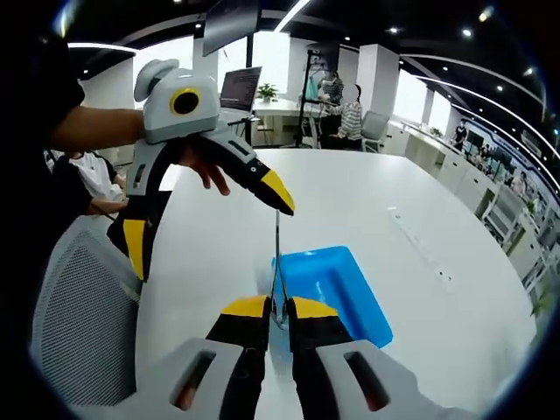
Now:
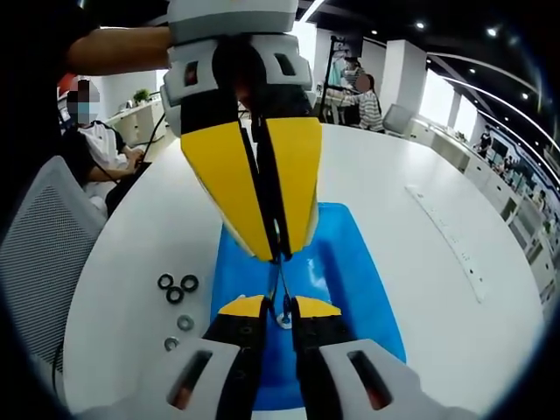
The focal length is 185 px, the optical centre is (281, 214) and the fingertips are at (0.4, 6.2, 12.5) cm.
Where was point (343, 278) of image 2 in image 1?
[353, 301]
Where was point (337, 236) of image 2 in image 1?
[342, 265]
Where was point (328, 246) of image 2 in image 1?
[336, 272]
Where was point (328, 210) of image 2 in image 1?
[333, 249]
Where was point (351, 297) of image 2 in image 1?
[361, 316]
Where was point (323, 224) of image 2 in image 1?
[332, 258]
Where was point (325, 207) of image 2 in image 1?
[334, 249]
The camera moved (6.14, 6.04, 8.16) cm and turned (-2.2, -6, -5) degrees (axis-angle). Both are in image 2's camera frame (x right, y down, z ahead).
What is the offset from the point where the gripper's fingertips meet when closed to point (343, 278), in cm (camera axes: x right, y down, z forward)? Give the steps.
Match in image 1: (353, 301)
Lens distortion: too large to triangulate
Depth by eye ~ 16.7 cm
Right of the camera ~ 6.1 cm
Down from the camera ~ 6.4 cm
From the fingertips = (right, down, depth) - fingertips = (6.1, 6.4, 16.7) - (0.4, 6.2, 12.5) = (5.7, 0.2, 4.2) cm
Between the fingers? no
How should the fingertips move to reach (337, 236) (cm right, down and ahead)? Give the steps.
Match in image 1: (342, 265)
Lens distortion: too large to triangulate
Depth by eye ~ 19.1 cm
Right of the camera ~ 6.0 cm
Down from the camera ~ 2.4 cm
From the fingertips = (right, down, depth) - fingertips = (6.0, 2.4, 19.1) - (0.4, 6.2, 12.5) = (5.6, -3.8, 6.6) cm
Between the fingers? no
